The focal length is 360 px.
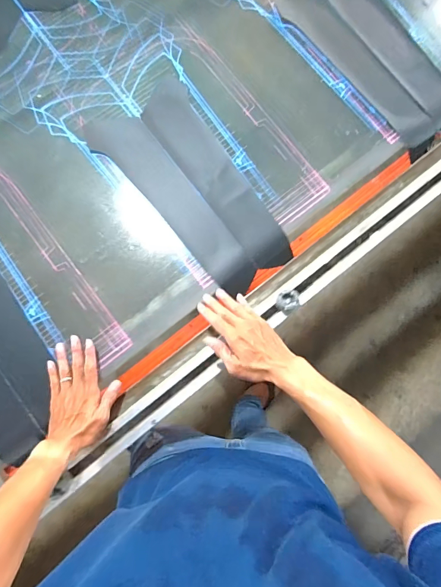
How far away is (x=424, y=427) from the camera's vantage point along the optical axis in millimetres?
1462

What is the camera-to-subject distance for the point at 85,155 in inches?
28.15

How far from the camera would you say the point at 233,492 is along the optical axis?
1.348 feet

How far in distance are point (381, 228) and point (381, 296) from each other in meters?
0.882

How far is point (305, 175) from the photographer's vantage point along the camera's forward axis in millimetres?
722

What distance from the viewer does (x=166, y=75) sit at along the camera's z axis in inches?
28.98

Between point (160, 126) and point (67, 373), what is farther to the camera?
point (160, 126)

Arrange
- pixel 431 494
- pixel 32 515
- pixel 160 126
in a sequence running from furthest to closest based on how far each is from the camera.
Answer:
pixel 160 126, pixel 32 515, pixel 431 494

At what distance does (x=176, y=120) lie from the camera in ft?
2.394

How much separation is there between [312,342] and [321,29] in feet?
3.566

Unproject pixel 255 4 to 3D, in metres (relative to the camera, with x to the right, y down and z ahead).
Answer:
(0.077, -0.641, 0.766)

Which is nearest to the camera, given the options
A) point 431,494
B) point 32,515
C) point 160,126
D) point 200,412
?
point 431,494

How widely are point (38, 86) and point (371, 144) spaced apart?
0.706 m

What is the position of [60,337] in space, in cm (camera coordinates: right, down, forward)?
(-30.3, 8.3, 68.6)

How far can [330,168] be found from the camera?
73.7cm

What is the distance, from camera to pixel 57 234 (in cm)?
70.0

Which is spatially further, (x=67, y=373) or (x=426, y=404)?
(x=426, y=404)

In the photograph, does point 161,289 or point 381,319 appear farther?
point 381,319

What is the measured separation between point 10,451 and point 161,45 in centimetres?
85.7

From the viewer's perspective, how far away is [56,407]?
25.34 inches

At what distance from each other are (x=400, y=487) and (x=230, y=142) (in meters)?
0.650

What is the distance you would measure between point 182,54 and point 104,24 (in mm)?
177

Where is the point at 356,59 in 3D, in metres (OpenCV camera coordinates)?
(0.305, -0.525, 0.776)
